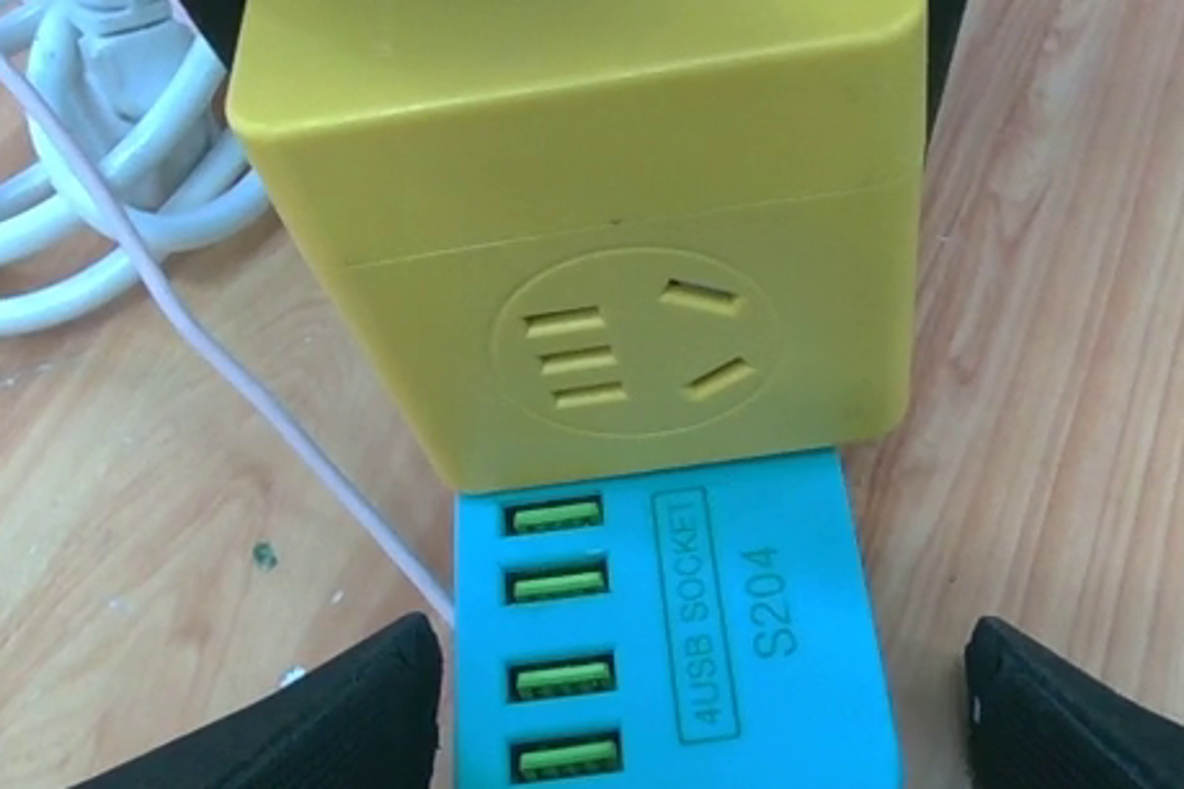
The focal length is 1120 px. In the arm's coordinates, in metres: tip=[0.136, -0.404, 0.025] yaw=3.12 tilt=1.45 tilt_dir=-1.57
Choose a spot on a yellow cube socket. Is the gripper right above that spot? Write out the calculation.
Yellow cube socket: at (584, 60)
Going straight down, the gripper lands at: (700, 634)
Error right in the image ≈ 0.008 m (measured parallel to the ground, though from here the point appears left of the landing spot)
Error up in the image ≈ 0.012 m
Image right, in the arm's axes = (cos(yaw), sin(yaw)) = (cos(3.12), sin(3.12)) = (-1.000, 0.022)
Image up, in the arm's axes = (-sin(yaw), cos(yaw)) = (-0.022, -1.000)
Move = error right * image right + error up * image up = 0.008 * (-1.000, 0.022) + 0.012 * (-0.022, -1.000) = (-0.008, -0.012) m
Target = tip + move = (0.136, -0.404) + (-0.008, -0.012) = (0.128, -0.416) m
Distance to move = sqrt((-0.008)^2 + (-0.012)^2) = 0.014 m
Lined up (within 0.02 m)? 0.014 < 0.02, so yes
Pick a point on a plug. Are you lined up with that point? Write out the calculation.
Plug: at (682, 779)
Going straight down, the gripper lands at: (700, 634)
Error right in the image ≈ 0.003 m
Error up in the image ≈ -0.026 m
Image right, in the arm's axes = (cos(yaw), sin(yaw)) = (cos(3.12), sin(3.12)) = (-1.000, 0.022)
Image up, in the arm's axes = (-sin(yaw), cos(yaw)) = (-0.022, -1.000)
Move = error right * image right + error up * image up = 0.003 * (-1.000, 0.022) + (-0.026) * (-0.022, -1.000) = (-0.002, 0.026) m
Target = tip + move = (0.136, -0.404) + (-0.002, 0.026) = (0.134, -0.378) m
Distance to move = sqrt((-0.002)^2 + 0.026^2) = 0.026 m
Lined up (within 0.02 m)? 0.026 >= 0.02, so no
